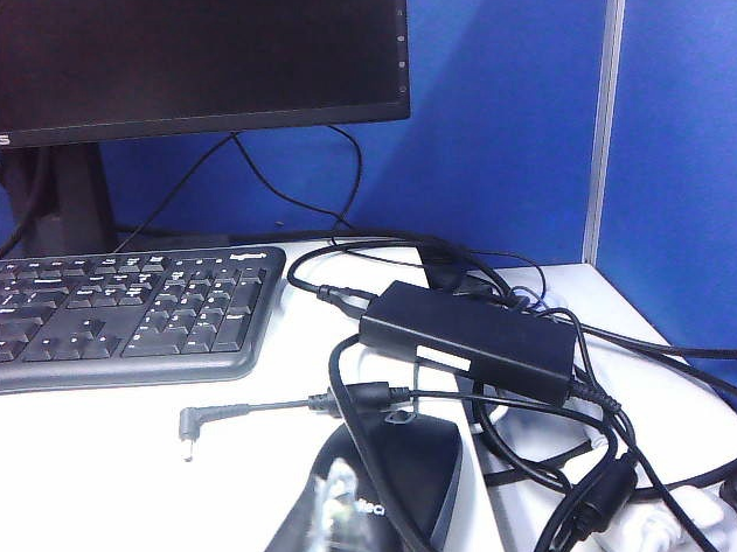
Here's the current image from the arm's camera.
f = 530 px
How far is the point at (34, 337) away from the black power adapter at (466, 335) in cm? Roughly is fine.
Roughly 28 centimetres
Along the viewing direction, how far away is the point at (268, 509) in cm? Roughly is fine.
Roughly 24 centimetres
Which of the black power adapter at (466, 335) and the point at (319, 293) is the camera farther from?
The point at (319, 293)
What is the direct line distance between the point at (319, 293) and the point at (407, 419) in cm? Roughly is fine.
Roughly 15 centimetres
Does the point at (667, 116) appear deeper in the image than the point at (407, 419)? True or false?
True
